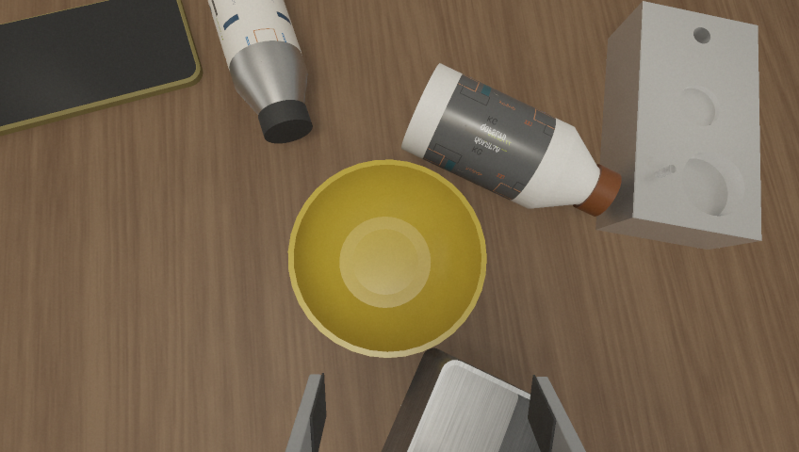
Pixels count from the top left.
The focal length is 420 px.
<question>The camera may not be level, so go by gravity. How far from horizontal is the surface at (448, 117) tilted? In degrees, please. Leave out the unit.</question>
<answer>24</answer>
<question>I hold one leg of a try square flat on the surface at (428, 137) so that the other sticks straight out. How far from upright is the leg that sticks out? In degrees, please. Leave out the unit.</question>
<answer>56</answer>
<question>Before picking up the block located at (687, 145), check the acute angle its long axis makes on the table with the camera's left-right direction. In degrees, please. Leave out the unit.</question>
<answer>81</answer>
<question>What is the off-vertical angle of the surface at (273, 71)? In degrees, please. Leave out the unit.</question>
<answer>65</answer>
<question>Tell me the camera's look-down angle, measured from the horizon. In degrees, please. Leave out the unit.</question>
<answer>78</answer>
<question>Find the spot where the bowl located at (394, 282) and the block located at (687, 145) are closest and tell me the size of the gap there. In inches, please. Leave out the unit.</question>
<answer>3.6</answer>
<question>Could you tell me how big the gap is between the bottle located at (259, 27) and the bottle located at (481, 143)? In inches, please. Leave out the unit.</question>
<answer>2.2</answer>
